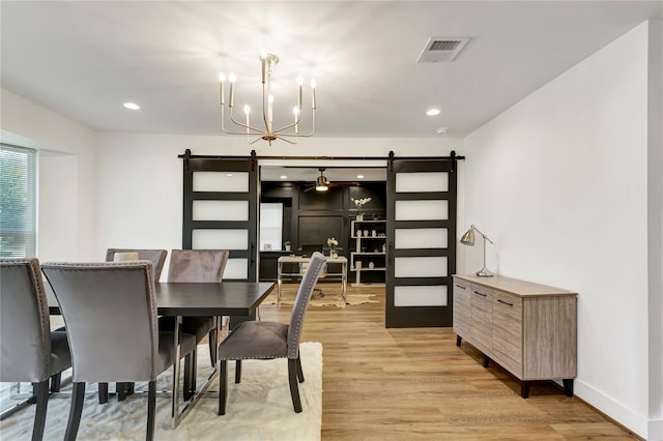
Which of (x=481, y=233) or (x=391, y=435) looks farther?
(x=481, y=233)

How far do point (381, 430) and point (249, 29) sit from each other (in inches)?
105

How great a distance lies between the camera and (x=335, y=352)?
11.7 feet

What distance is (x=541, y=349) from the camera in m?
2.58

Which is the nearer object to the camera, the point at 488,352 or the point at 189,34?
the point at 189,34

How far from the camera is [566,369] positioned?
2.60 metres

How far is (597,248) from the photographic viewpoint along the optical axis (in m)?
2.43

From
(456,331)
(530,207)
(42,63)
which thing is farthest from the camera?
(456,331)

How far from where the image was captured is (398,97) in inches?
127

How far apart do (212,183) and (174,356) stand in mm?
2861

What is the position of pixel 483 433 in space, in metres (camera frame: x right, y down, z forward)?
(0.96, 1.34, 2.15)

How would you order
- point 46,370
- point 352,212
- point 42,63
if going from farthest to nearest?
point 352,212 → point 42,63 → point 46,370

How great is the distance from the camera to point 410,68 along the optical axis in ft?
8.70

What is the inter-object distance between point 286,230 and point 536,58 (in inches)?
269

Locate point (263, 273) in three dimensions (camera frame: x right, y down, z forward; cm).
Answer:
(-163, 128, 818)

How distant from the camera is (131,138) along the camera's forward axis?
454cm

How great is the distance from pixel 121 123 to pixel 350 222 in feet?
18.0

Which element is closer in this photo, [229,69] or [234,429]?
[234,429]

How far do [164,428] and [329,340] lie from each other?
211 cm

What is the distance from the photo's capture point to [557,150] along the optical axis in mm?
2844

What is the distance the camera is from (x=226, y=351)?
2301 mm

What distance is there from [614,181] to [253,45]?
103 inches

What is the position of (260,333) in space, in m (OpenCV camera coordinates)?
(-0.52, 0.84, 2.51)
